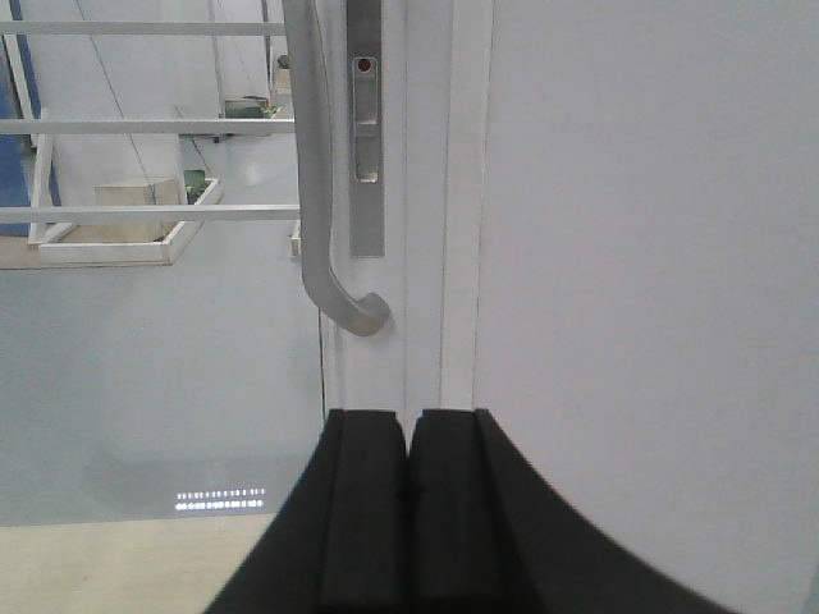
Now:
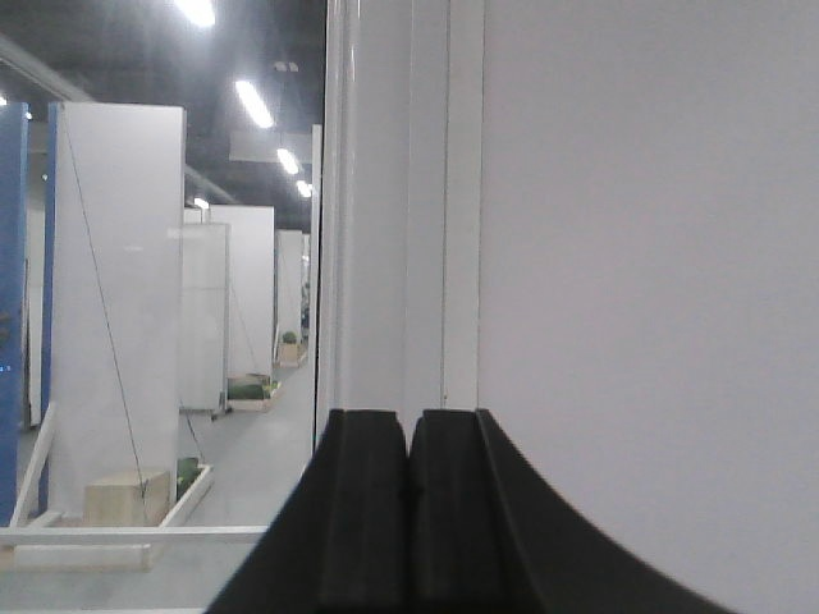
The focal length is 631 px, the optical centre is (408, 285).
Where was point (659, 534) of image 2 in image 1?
[715, 23]
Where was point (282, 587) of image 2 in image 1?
on the gripper
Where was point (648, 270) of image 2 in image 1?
out of view
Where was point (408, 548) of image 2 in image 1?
on the gripper
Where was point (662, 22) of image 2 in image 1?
out of view
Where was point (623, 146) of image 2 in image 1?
out of view
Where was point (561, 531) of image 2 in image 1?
on the gripper
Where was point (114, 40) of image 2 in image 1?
out of view
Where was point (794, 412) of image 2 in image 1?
out of view
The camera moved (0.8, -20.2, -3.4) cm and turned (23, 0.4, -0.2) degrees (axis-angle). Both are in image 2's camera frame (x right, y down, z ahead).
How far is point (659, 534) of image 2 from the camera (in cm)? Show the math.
In image 1: (715, 23)
Lens distortion: small
With the camera's turn undone = (715, 23) rotated by (-23, -0.4, 0.2) degrees = (687, 291)
Shift in y = 291 - 534 = -243 px
Pixels from centre = 291 - 285 = 6 px
Depth = (focal length × move down - pixels from centre × move ahead) / shift = (631 × (-20.2) - 6 × (-3.4)) / (-243) = (-12746.2 - (-20.4)) / (-243) = -12725.8 / (-243) = 52.4 cm
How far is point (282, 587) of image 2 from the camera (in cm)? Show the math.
In image 1: it moves with the camera, so can't triangulate
Depth ≈ 7.0 cm
